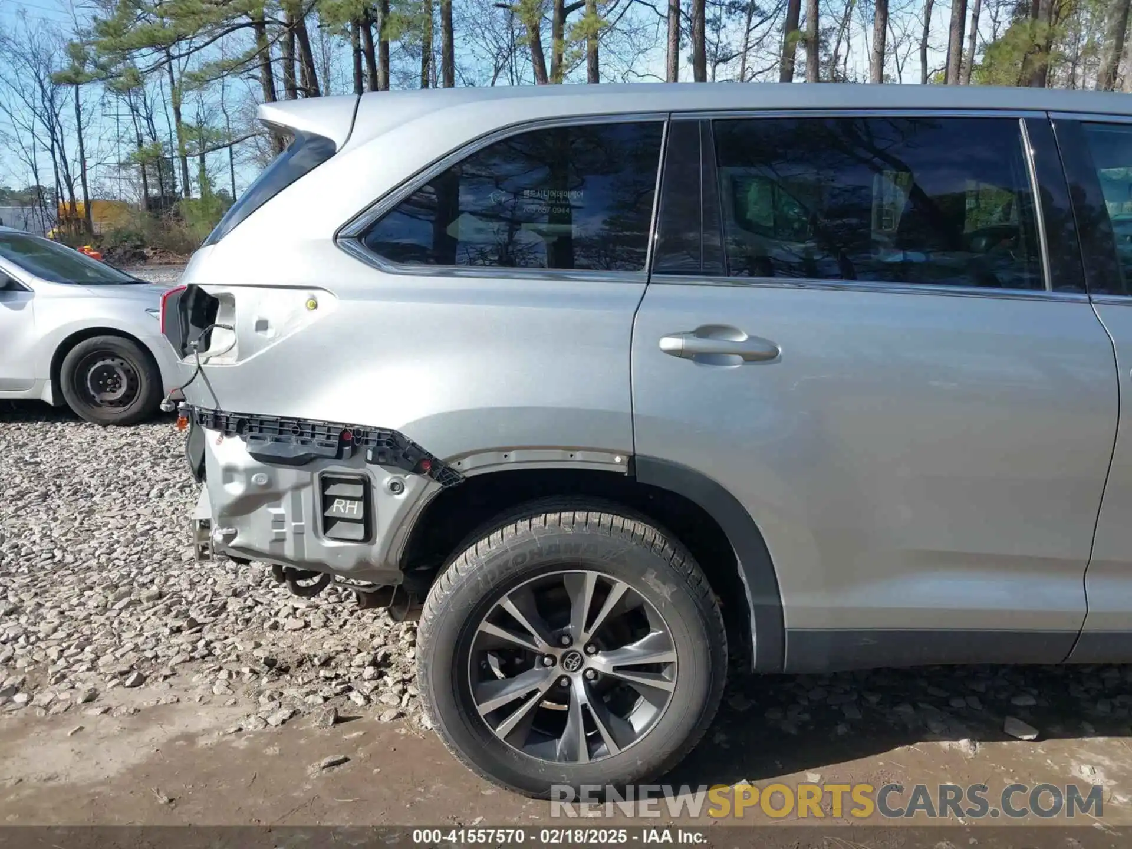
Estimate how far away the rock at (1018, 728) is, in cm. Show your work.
Endpoints: (1003, 722), (1037, 737)
Actual size ≈ 12.7 cm
Apparent size = sqrt((1037 - 1003)^2 + (737 - 722)^2) = 37 px
Focal length ≈ 890 px
Distance from the camera = focal length * actual size / apparent size = 890 * 12.7 / 37 = 305.5 cm
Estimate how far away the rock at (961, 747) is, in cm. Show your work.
Endpoints: (943, 741), (974, 756)
Actual size ≈ 11.4 cm
Apparent size = sqrt((974 - 943)^2 + (756 - 741)^2) = 34 px
Distance from the camera = focal length * actual size / apparent size = 890 * 11.4 / 34 = 298.4 cm
